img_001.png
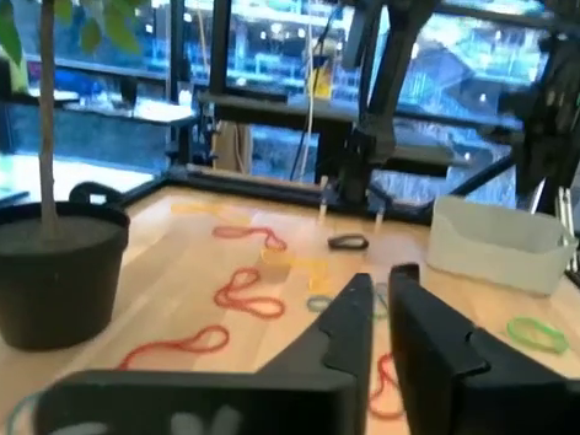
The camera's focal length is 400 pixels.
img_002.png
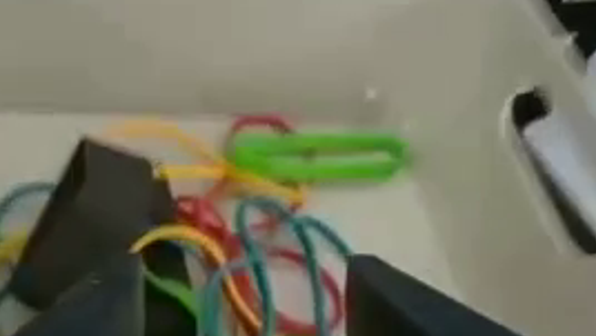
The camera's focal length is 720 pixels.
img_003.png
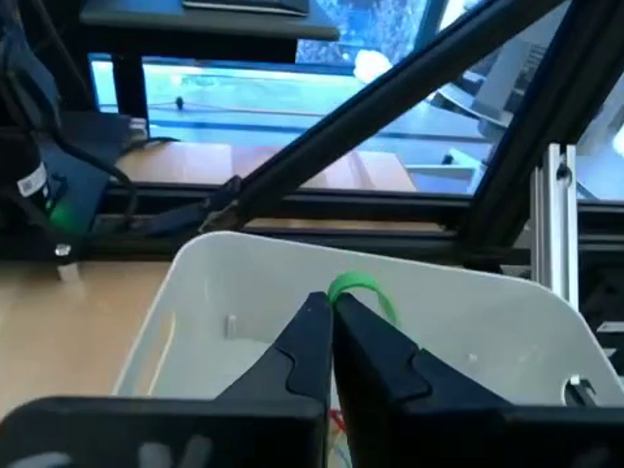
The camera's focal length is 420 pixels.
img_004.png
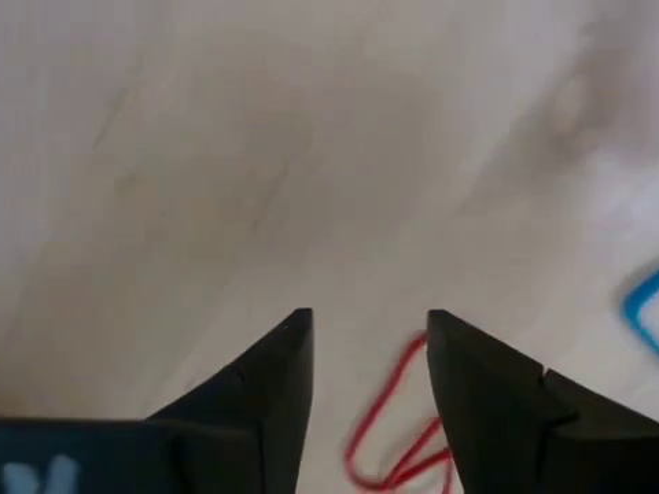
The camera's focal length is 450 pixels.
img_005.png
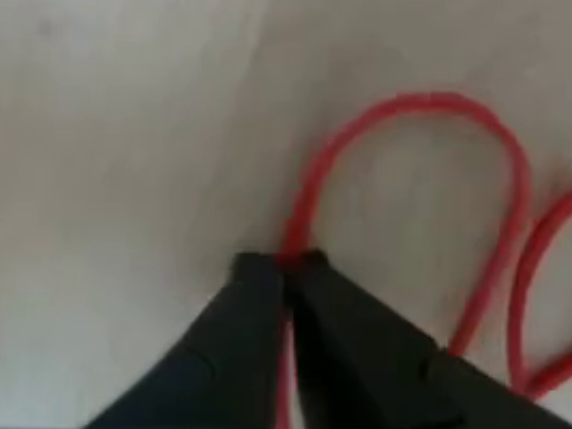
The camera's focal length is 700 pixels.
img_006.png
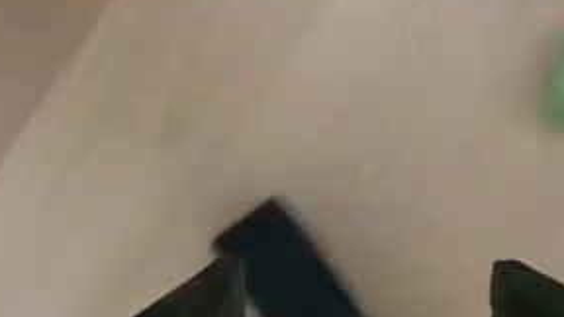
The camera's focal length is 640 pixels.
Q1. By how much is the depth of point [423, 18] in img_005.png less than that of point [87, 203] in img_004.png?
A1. 2.4cm

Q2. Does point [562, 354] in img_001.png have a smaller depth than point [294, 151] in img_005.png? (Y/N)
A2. N

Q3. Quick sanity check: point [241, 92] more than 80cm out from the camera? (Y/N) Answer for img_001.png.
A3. Y

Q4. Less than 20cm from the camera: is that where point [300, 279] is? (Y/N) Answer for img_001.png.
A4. N

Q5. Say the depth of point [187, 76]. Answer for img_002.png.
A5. 25.3cm

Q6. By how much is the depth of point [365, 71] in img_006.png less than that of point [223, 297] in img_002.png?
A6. 4.4cm

